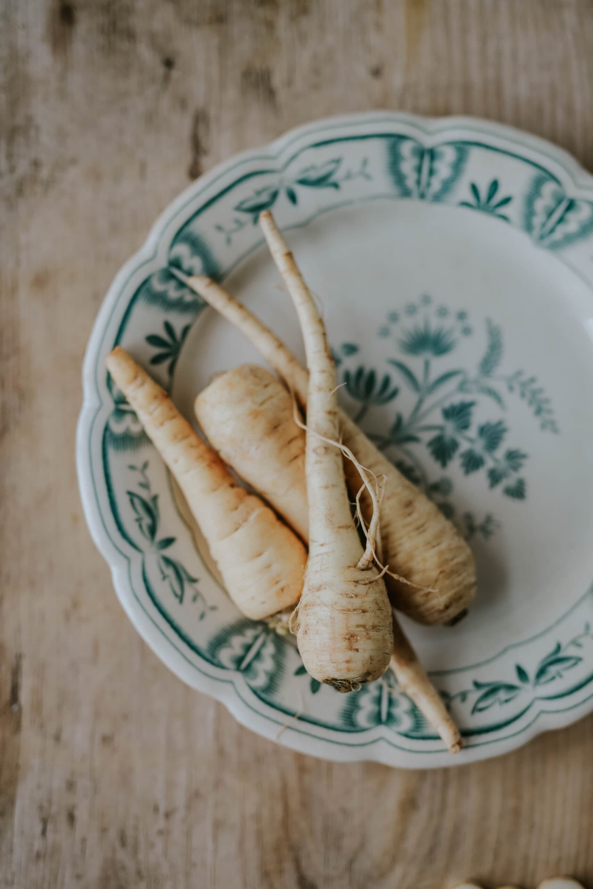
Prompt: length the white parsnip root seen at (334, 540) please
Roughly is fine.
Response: roughly 18 cm

